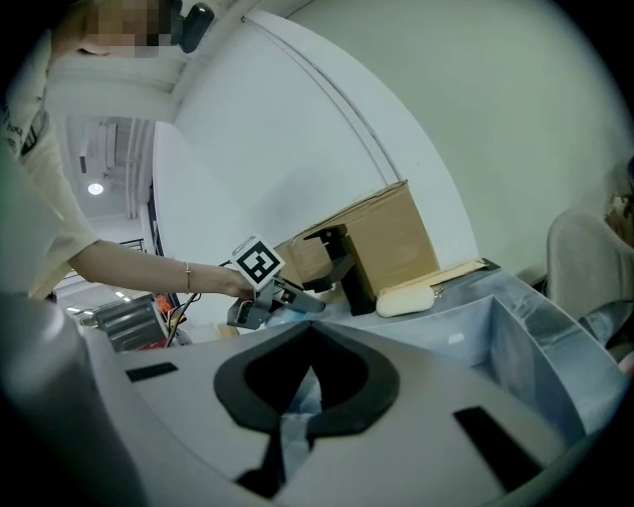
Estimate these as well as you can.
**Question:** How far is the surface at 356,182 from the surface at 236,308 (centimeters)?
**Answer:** 36.6 cm

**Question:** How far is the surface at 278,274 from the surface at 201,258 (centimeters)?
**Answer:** 84.9 cm

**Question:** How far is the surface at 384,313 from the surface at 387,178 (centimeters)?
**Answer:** 26.7 cm

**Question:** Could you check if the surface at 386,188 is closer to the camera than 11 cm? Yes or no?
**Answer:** No

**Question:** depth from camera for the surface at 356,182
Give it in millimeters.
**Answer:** 327 mm

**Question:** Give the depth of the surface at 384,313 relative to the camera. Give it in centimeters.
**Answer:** 21.7 cm

